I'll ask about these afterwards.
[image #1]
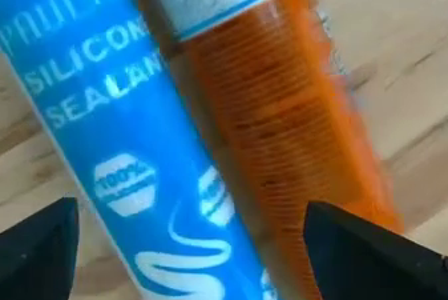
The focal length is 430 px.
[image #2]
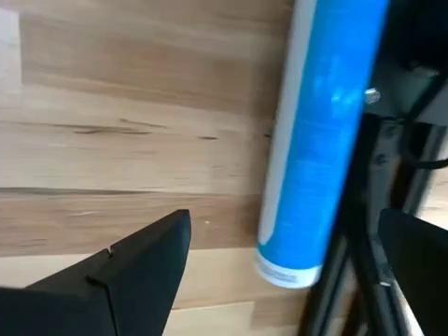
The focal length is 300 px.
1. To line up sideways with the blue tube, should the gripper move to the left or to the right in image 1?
left
